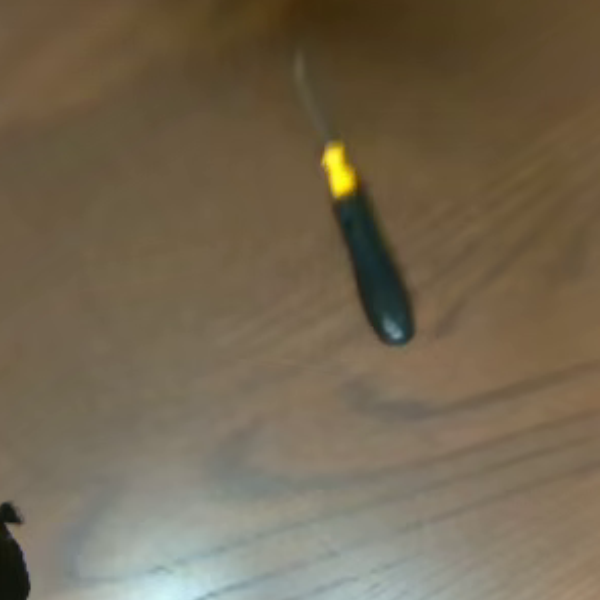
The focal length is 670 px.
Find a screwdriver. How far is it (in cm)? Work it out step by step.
Location: (384, 294)
Edge pixels: (303, 52), (400, 343)
Apparent span = √((400 - 303)² + (343 - 52)²) = 307 px
Real span ≈ 15.3 cm
Depth = focal length · real span / apparent span = 670 · 15.3 / 307 = 33.4 cm
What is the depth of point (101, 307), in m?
0.33
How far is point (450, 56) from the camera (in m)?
0.34
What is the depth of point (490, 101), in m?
0.34
